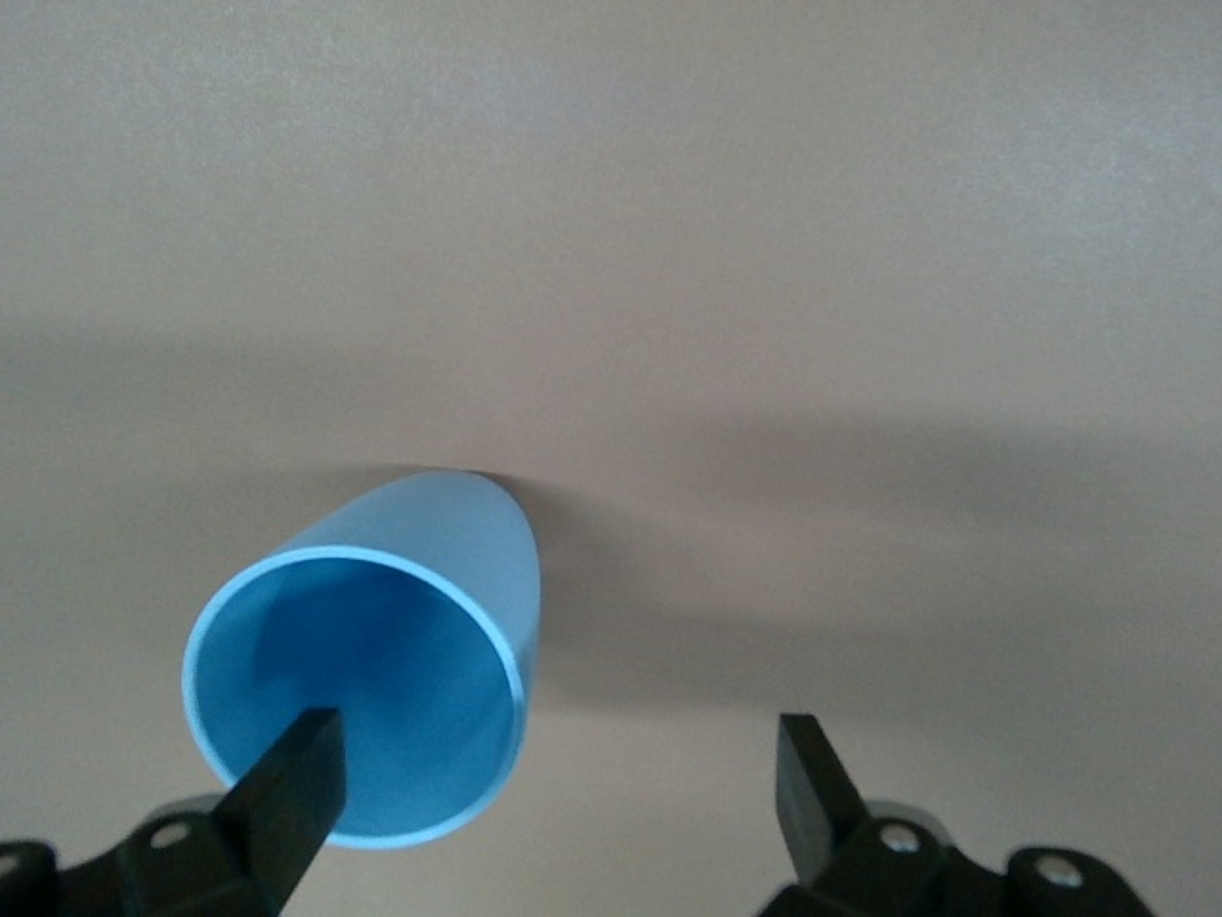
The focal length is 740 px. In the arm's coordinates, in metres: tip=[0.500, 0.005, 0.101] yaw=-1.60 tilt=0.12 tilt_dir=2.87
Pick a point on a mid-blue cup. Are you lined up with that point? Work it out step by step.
Mid-blue cup: pixel (367, 665)
Spot straight below the gripper: (591, 557)
Gap right in the picture ~ -0.068 m
Gap up in the picture ~ -0.017 m
Picture right, in the arm's axes = (cos(yaw), sin(yaw)) = (cos(-1.60), sin(-1.60)) = (-0.029, -1.000)
Picture up, in the arm's axes = (-sin(yaw), cos(yaw)) = (1.000, -0.029)
Move = gap right * picture right + gap up * picture up = -0.068 * (-0.029, -1.000) + (-0.017) * (1.000, -0.029) = (-0.015, 0.068) m
New position = tip + move = (0.500, 0.005) + (-0.015, 0.068) = (0.485, 0.073) m
Distance to move = sqrt((-0.015)**2 + 0.068**2) = 0.070 m
Lined up (within 0.02 m)? 0.070 >= 0.02, so no
